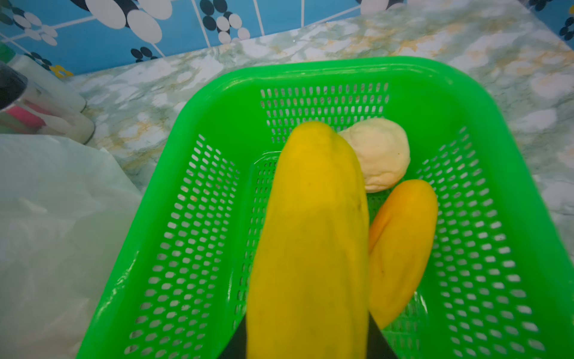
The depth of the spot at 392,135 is 18.0 centimeters.
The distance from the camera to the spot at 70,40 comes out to 39.7 centimeters.
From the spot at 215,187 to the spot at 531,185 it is 24.1 centimeters.
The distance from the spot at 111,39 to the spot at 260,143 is 42.6 centimeters.
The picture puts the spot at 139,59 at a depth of 43.6 centimeters.
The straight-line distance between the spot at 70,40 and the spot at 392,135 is 62.2 centimeters.
